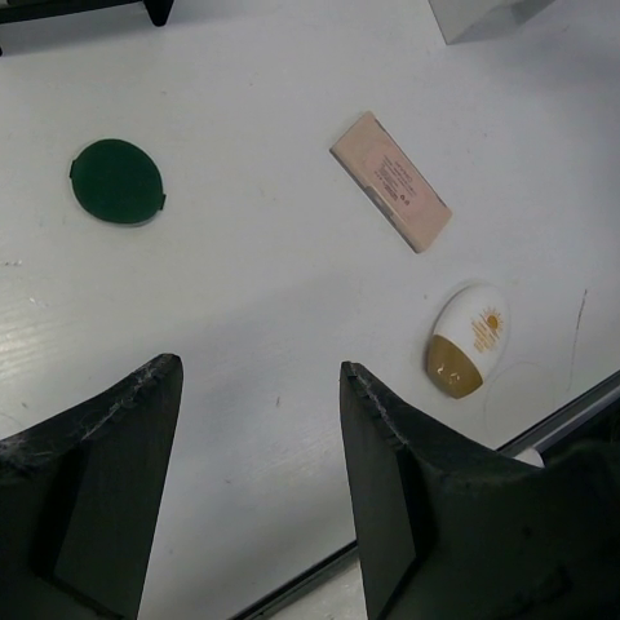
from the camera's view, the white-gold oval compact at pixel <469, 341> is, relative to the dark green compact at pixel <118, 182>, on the right.
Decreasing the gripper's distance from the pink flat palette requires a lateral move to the right.
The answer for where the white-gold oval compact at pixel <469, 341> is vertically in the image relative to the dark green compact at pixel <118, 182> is down.
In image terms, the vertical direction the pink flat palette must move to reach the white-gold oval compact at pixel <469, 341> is down.
